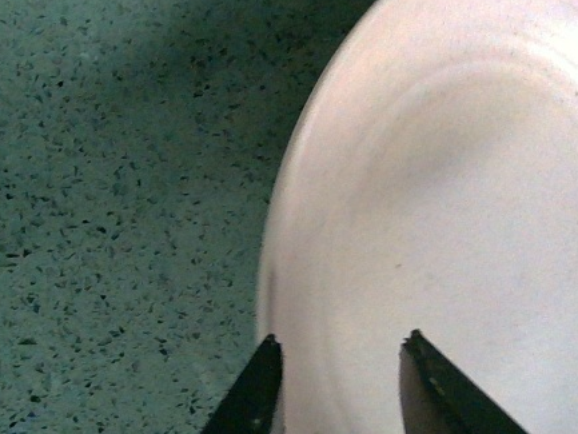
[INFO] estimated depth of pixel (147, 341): 159 millimetres
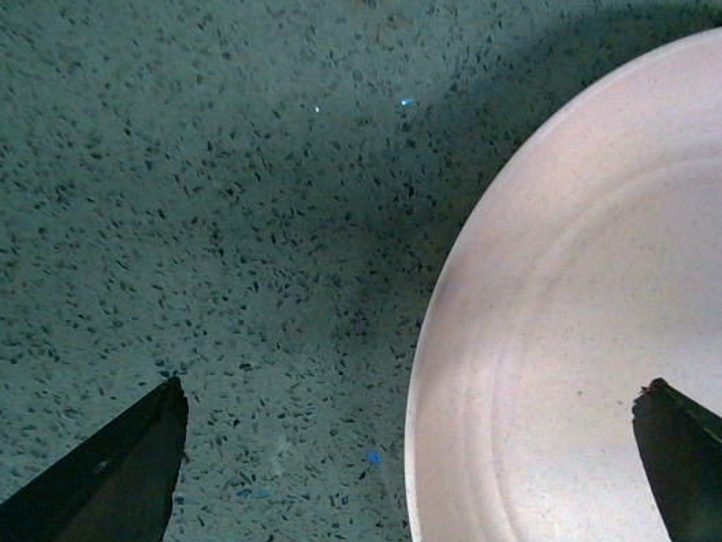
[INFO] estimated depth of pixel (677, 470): 88 millimetres
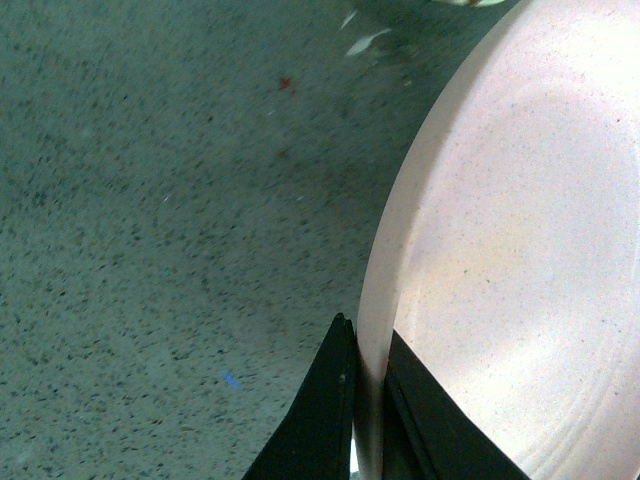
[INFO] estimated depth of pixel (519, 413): 151 millimetres
